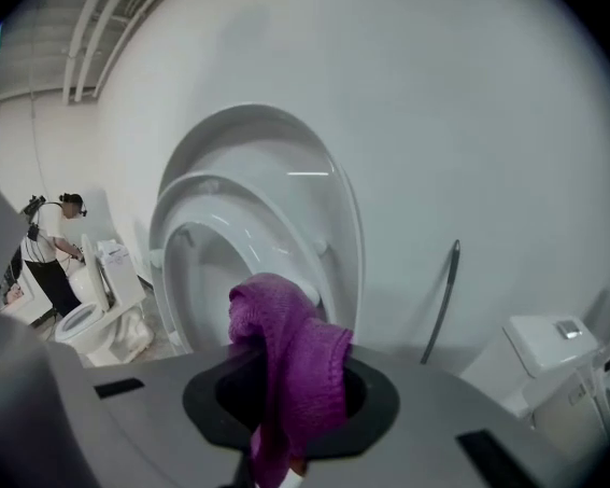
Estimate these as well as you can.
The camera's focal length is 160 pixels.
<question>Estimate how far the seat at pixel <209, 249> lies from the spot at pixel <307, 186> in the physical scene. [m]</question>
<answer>approximately 0.198 m</answer>
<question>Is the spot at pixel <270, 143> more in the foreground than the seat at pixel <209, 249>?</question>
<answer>yes</answer>
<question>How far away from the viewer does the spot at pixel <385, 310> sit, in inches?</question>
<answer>approximately 19.9 in</answer>
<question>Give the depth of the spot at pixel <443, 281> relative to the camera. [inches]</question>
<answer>approximately 16.0 in</answer>
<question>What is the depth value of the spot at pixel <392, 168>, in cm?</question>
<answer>approximately 37.7 cm</answer>
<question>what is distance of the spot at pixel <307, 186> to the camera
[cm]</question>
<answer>approximately 17.8 cm</answer>
